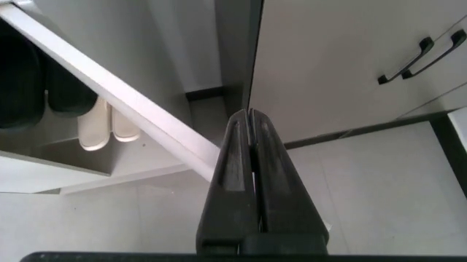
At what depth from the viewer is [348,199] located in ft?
3.039

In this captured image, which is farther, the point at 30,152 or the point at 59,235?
the point at 59,235

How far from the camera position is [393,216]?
2.996 ft

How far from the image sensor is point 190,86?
982mm

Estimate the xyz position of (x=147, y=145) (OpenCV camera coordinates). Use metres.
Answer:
(-0.290, 0.059, 0.827)

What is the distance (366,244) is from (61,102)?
1058 millimetres

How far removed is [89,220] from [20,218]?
26.0cm

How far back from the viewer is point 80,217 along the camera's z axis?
35.35 inches

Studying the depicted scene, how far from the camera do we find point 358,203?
3.030 feet

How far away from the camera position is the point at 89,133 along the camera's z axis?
60.2cm

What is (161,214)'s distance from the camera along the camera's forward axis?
90.4 centimetres

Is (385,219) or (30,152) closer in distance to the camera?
(30,152)

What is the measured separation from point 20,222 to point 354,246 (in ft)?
4.144

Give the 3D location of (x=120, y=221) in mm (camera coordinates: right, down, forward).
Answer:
(-415, 351, 897)

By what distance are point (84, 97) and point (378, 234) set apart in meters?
1.062

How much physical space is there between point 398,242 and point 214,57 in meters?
0.980

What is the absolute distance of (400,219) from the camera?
2.990 ft

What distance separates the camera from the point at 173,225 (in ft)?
2.930

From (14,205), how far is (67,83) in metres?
0.848

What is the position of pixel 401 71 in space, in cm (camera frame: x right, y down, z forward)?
(27.9, -9.4, 38.5)
